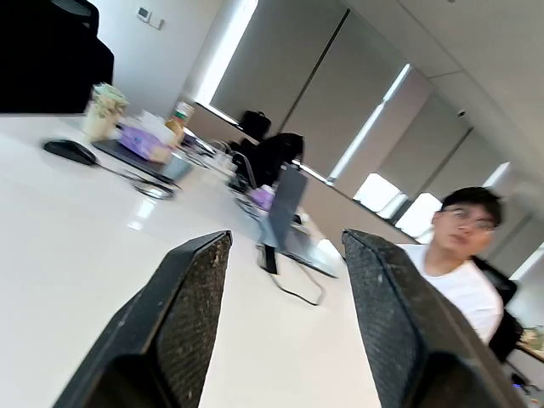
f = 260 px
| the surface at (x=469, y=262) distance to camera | 890 millimeters |
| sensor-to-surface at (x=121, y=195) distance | 552 millimeters |
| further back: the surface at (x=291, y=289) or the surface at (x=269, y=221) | The surface at (x=269, y=221) |
